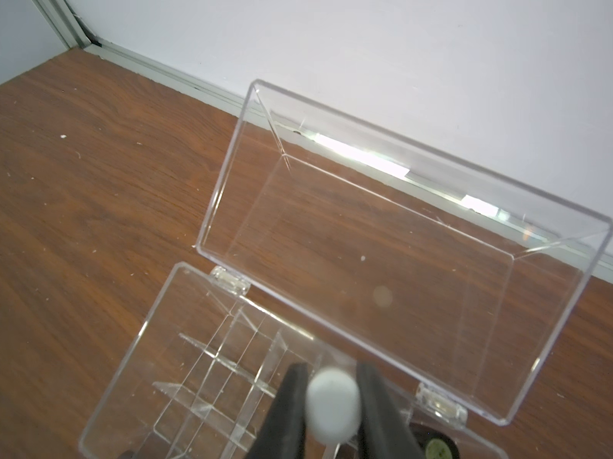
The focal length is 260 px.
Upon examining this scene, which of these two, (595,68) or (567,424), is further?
(567,424)

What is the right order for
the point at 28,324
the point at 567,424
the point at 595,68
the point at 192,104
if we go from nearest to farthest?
1. the point at 595,68
2. the point at 567,424
3. the point at 28,324
4. the point at 192,104

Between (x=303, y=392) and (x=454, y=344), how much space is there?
203 millimetres

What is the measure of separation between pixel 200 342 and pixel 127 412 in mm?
63

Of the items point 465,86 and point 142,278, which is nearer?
point 465,86

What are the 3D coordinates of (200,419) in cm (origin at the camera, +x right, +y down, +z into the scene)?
(-7.9, 13.3, 19.7)

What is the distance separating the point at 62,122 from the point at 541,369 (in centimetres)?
60.2

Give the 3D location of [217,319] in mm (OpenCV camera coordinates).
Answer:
(-79, 75, 235)

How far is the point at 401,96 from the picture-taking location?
0.25m

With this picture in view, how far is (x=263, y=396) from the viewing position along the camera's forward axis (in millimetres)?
203

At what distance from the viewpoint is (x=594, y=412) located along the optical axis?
199 millimetres

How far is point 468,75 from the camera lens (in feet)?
0.69

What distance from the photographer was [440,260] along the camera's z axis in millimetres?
264

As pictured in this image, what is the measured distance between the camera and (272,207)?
0.983 ft

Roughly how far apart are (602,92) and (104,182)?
0.47 metres

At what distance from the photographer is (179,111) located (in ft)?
1.24

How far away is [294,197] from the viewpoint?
30.8 cm
